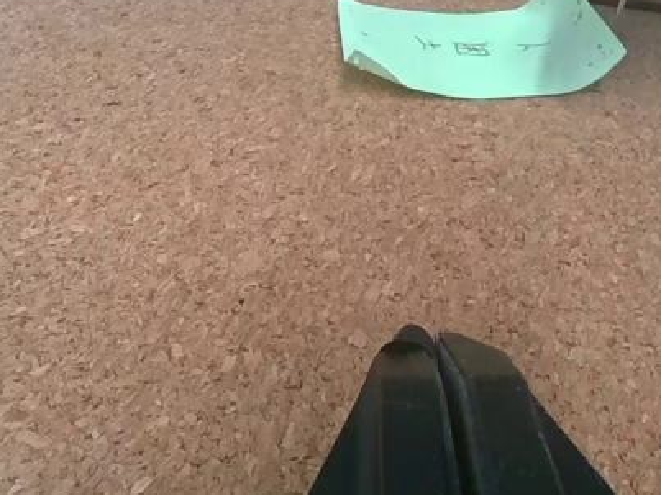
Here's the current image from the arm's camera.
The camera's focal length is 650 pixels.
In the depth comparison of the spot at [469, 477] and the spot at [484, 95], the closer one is the spot at [469, 477].
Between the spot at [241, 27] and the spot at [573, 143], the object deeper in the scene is the spot at [241, 27].
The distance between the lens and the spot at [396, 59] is 0.183 m.
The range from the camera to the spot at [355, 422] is 0.080 m.
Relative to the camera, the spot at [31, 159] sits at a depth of 0.154 m.
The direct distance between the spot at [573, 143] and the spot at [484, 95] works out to 0.028 m.
